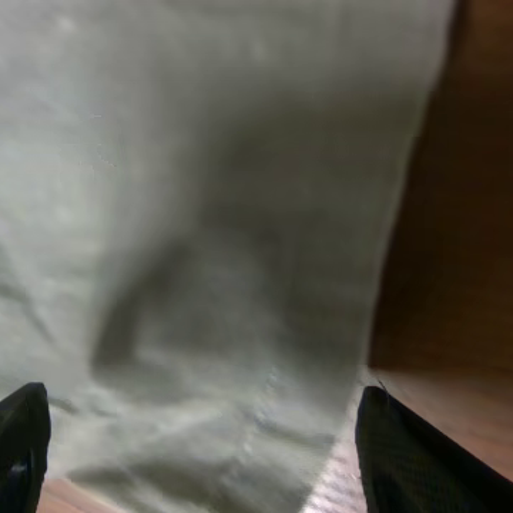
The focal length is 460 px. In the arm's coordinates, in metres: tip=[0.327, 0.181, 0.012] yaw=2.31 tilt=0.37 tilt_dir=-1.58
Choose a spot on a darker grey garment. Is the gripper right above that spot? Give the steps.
Darker grey garment: at (76, 184)
Spot straight below the gripper: (230, 375)
Offset right in the image: about -0.041 m
Offset up in the image: about 0.047 m
Image right, in the arm's axes = (cos(yaw), sin(yaw)) = (cos(2.31), sin(2.31)) = (-0.674, 0.739)
Image up, in the arm's axes = (-sin(yaw), cos(yaw)) = (-0.739, -0.674)
Move = offset right * image right + offset up * image up = -0.041 * (-0.674, 0.739) + 0.047 * (-0.739, -0.674) = (-0.007, -0.062) m
Goal = tip + move = (0.327, 0.181) + (-0.007, -0.062) = (0.320, 0.119) m
Length of the move = sqrt((-0.007)^2 + (-0.062)^2) = 0.062 m
Lined up (within 0.02 m)? 0.062 >= 0.02, so no
